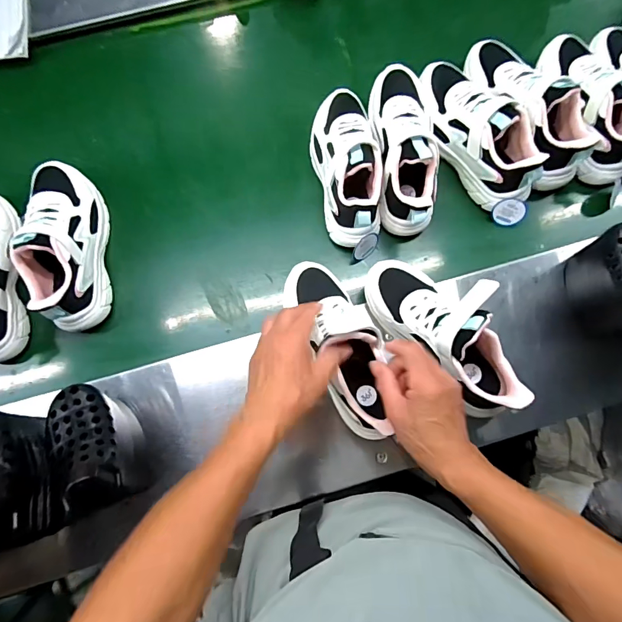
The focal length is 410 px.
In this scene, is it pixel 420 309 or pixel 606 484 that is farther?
pixel 606 484

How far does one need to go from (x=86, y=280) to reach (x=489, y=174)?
587 mm

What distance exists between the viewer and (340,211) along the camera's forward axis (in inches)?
22.69

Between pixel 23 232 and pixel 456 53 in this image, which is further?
pixel 456 53

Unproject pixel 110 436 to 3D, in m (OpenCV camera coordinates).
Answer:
(-0.214, 0.133, 0.439)

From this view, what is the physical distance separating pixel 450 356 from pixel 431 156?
0.851 feet

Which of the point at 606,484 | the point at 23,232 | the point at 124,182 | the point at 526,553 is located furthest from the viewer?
the point at 606,484

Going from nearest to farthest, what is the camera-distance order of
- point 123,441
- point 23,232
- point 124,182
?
point 123,441
point 23,232
point 124,182

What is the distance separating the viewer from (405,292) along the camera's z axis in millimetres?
549

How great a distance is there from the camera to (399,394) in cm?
42.8

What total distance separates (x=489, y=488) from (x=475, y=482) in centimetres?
1.3

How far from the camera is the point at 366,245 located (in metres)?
0.617

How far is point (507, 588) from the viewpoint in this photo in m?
0.282

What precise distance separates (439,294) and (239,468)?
34.7 cm

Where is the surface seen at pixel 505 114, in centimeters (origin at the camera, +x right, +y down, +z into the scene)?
(25.8, -26.2, 54.7)

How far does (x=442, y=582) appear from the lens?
0.917 ft

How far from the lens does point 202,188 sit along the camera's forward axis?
63.9 centimetres

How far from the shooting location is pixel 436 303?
1.751 feet

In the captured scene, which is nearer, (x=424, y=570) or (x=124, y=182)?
(x=424, y=570)

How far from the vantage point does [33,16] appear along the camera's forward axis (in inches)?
25.82

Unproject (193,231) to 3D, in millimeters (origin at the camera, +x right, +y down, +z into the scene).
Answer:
(-179, -121, 628)

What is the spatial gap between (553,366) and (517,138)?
13.27 inches
